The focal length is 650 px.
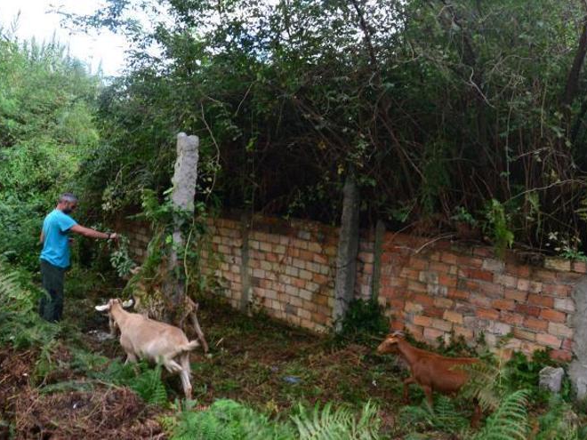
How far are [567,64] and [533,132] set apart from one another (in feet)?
2.45

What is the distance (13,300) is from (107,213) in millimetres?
5633

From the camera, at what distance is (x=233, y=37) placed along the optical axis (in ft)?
22.5

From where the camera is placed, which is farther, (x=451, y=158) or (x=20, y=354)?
(x=451, y=158)

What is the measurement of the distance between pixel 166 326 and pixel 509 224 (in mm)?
3270

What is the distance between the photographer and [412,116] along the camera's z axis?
6.58 meters

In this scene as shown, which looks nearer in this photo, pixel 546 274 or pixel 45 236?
pixel 546 274

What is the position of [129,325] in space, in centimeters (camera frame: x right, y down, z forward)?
(-149, 96, 587)

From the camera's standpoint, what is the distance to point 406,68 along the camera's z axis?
6.16 m

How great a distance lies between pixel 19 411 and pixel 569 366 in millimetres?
4479

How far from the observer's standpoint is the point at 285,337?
789cm

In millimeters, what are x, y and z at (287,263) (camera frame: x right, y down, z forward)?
(-74, 558, 8266)

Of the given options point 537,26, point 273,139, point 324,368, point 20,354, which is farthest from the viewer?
point 273,139

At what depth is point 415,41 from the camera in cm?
590

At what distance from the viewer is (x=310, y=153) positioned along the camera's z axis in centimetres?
764

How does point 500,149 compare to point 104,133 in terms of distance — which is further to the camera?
point 104,133

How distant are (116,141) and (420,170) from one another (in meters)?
4.33

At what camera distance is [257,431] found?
144 inches

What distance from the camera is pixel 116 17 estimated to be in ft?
26.5

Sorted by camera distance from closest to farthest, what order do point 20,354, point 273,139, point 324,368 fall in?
point 20,354 → point 324,368 → point 273,139

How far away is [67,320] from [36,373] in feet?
11.9

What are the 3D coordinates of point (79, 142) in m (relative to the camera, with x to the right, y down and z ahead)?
(-4.81, -1.74, 14.52)

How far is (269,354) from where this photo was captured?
23.6 feet
